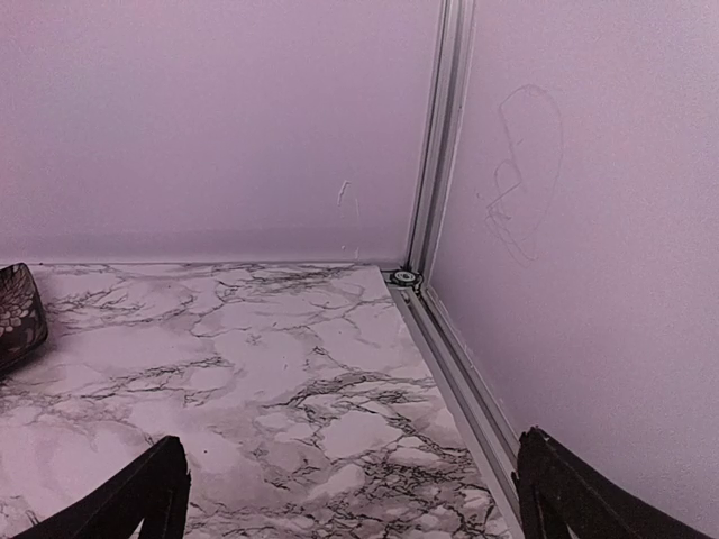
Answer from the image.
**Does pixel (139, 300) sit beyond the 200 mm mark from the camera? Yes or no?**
yes

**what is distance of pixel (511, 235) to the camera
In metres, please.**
0.340 m

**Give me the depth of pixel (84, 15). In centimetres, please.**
31.2 cm

